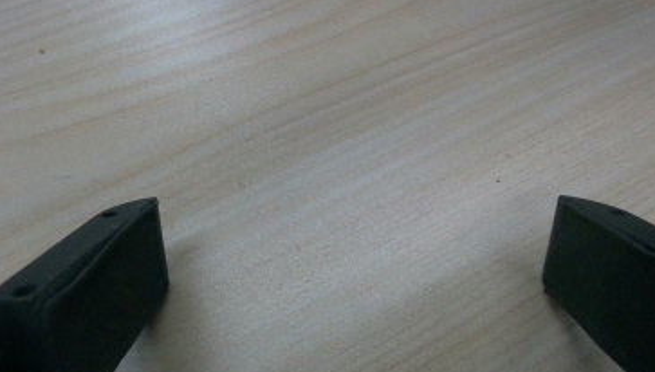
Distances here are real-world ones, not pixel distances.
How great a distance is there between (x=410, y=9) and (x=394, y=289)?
0.127m

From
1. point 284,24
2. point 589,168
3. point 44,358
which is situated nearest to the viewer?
point 44,358

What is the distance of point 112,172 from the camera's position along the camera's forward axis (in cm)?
13.9

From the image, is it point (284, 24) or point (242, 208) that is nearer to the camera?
point (242, 208)

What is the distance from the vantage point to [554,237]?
0.304 ft

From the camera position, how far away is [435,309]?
0.390 feet

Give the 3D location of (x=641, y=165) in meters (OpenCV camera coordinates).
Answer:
(0.114, -0.008, 0.143)

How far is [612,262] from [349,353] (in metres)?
0.070

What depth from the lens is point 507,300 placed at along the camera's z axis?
0.120m

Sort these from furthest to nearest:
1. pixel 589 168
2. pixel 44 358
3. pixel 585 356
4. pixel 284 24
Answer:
pixel 284 24, pixel 589 168, pixel 585 356, pixel 44 358

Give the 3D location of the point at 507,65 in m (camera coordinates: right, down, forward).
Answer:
(0.075, -0.050, 0.163)

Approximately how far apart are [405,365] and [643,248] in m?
0.067

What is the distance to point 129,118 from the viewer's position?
0.490ft

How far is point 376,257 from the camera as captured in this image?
12.6 centimetres

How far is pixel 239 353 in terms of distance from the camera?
4.43 inches

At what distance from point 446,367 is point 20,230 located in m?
0.142

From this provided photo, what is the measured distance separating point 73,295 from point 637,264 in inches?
3.86

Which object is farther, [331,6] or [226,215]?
[331,6]

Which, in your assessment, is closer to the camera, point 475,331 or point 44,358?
point 44,358

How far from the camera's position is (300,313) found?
11.8 centimetres

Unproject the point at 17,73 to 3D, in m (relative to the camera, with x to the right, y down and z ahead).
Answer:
(-0.129, -0.047, 0.159)

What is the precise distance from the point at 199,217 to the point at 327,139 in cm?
5.3

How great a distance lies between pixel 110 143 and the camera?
0.473ft
